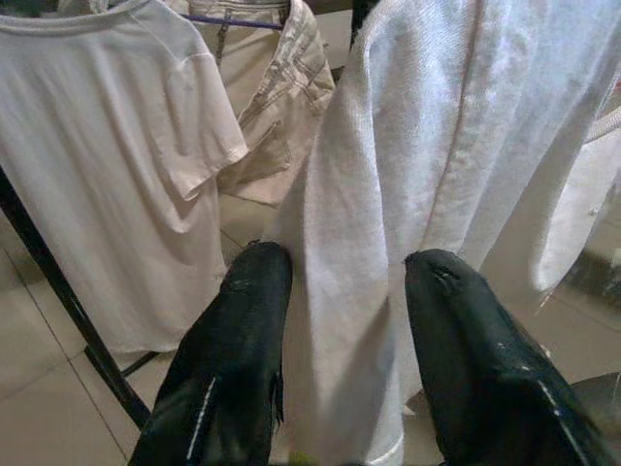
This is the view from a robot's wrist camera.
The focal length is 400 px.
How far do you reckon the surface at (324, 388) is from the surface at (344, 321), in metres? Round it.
~0.02 m
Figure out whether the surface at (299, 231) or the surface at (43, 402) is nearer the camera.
the surface at (299, 231)
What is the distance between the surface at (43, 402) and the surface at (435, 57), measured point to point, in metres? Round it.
~1.09 m
